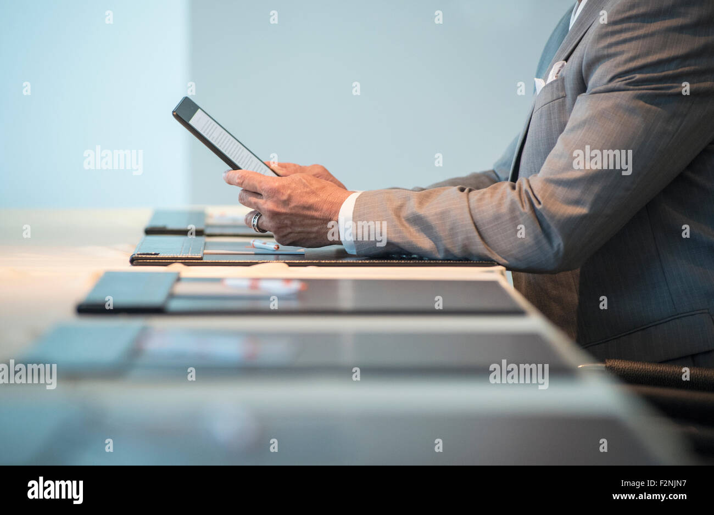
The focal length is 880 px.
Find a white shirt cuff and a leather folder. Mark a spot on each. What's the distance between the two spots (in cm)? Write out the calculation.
White shirt cuff: at (347, 222), depth: about 85.9 cm
Leather folder: at (295, 300), depth: about 70.4 cm
Gap in the image plane: about 7.9 cm
Depth gap = 85.9 - 70.4 = 15.5 cm
Straight-line distance = sqrt(gap in the image plane^2 + depth gap^2) = sqrt(7.9^2 + 15.5^2) = 17.4 cm
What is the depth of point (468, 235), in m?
0.83
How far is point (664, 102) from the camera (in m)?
0.80
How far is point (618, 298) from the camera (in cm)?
88.5
